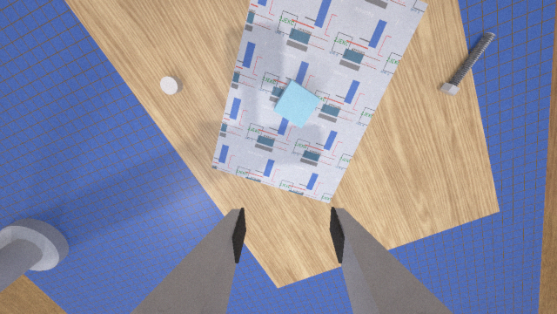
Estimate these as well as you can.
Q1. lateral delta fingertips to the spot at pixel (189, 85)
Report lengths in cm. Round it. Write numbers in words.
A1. left: eleven centimetres

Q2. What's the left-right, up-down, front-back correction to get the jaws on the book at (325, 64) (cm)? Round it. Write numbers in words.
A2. right: four centimetres, up: seven centimetres, forward: fifteen centimetres

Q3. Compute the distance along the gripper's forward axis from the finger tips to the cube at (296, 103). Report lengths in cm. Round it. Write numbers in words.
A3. twelve centimetres

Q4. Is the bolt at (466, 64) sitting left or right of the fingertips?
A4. right

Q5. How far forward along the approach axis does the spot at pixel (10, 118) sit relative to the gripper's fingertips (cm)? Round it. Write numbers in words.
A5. eighteen centimetres

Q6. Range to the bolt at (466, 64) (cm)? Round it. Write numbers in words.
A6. twenty-four centimetres

